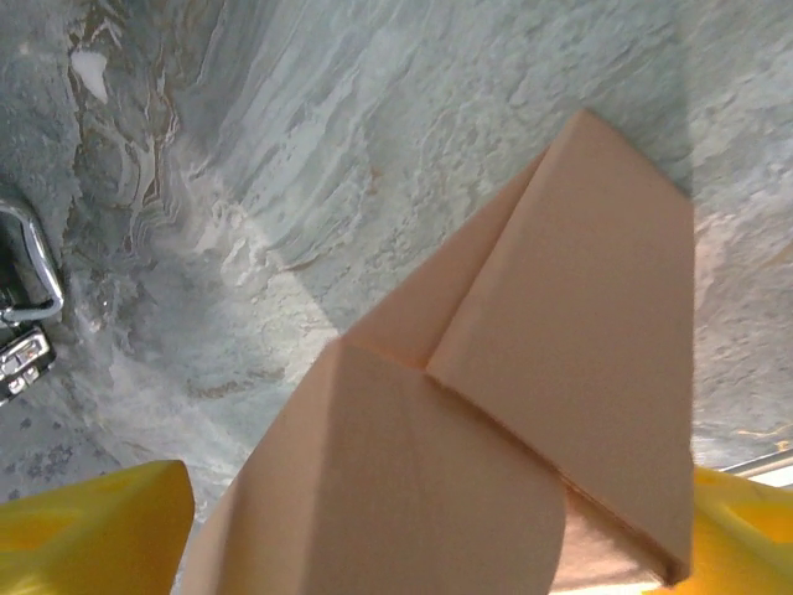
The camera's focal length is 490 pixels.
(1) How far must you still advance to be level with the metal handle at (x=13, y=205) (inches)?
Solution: 7.7 inches
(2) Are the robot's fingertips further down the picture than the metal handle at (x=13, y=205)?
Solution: Yes
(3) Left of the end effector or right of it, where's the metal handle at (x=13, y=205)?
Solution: Left
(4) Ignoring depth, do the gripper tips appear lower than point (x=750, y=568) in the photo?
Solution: No
